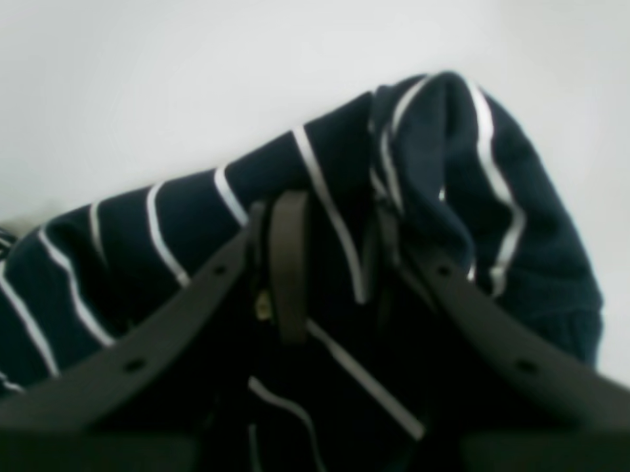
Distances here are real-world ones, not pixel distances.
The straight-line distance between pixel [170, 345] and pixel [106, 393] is 0.012 metres.
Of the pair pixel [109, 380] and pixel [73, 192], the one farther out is pixel [73, 192].
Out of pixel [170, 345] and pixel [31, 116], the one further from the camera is pixel [31, 116].
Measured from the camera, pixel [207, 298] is 0.074 metres away.
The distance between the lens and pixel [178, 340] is 0.063 metres.
